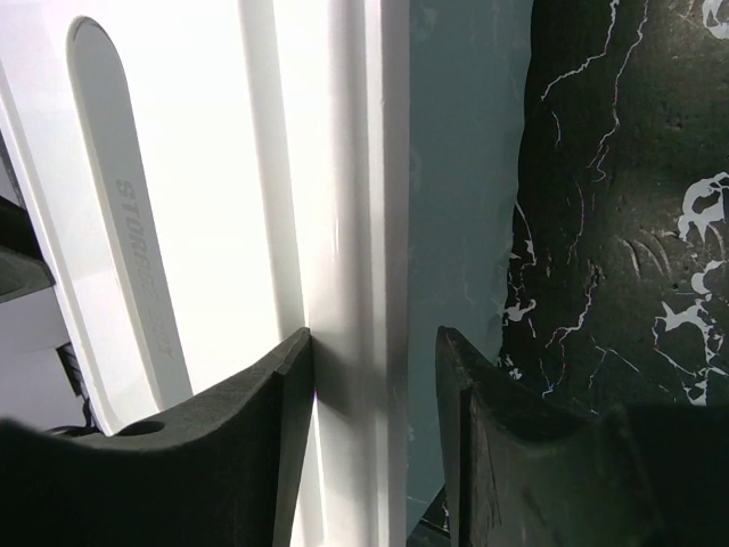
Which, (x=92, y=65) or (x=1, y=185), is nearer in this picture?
(x=92, y=65)

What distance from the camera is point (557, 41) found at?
21.0cm

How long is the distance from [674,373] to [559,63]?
0.15 m

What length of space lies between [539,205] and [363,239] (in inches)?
5.99

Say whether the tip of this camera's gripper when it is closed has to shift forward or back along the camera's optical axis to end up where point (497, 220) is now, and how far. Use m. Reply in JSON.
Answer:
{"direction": "forward", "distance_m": 0.087}

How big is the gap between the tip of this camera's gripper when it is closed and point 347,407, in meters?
0.02

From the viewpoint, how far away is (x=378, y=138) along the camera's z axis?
4.30 inches

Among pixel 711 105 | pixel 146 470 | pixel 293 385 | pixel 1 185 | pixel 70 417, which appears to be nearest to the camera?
pixel 146 470

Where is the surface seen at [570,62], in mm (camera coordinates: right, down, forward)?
(90, -92, 209)

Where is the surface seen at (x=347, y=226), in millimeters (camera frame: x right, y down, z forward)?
(-4, -11, 117)

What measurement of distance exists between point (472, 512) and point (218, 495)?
1.57 inches

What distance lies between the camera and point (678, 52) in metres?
0.18

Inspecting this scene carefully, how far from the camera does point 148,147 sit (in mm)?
158

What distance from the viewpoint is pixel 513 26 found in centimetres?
20.7

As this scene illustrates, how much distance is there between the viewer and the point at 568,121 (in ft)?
0.71

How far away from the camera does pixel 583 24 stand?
0.660ft

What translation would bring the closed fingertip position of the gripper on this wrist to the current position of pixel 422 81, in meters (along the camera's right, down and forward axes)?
(0.016, -0.084, 0.016)

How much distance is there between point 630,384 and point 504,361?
7.0 centimetres

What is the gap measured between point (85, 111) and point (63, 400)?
874 mm

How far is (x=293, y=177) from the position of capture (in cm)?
12.1

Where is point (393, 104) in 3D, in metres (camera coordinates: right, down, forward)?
(0.007, -0.037, 0.109)

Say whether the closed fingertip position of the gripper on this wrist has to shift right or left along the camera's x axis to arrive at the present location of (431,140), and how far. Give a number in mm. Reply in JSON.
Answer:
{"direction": "right", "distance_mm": 21}

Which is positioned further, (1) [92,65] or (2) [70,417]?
(2) [70,417]

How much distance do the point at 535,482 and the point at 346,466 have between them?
0.11 meters

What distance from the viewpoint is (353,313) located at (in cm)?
12.6

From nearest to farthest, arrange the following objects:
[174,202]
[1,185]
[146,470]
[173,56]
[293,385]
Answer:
[146,470] < [293,385] < [173,56] < [174,202] < [1,185]

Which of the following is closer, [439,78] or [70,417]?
[439,78]
